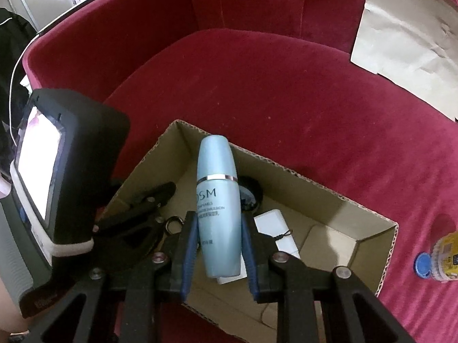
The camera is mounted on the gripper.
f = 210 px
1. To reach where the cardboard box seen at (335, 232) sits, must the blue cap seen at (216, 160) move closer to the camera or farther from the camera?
farther
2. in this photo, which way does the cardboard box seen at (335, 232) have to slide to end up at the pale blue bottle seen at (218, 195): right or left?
left
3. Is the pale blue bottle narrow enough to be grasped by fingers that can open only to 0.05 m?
yes
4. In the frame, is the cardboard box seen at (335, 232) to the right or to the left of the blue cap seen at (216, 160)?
right
